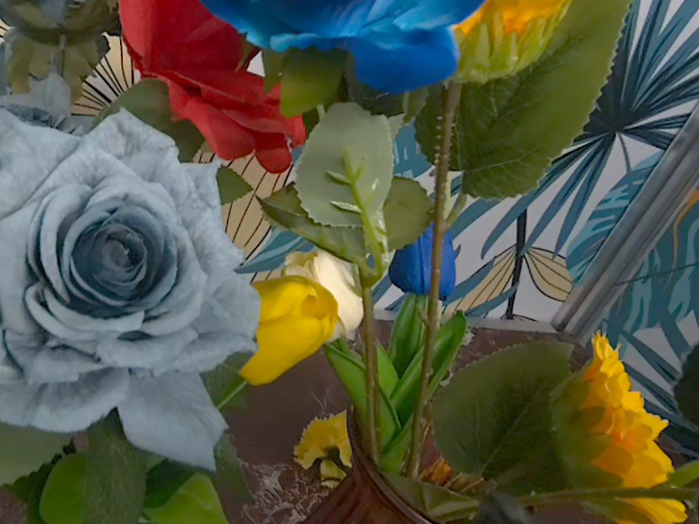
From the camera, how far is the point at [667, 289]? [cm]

97.1cm

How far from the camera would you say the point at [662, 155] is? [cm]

94.3cm

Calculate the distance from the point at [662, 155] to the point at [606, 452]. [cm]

69.6cm

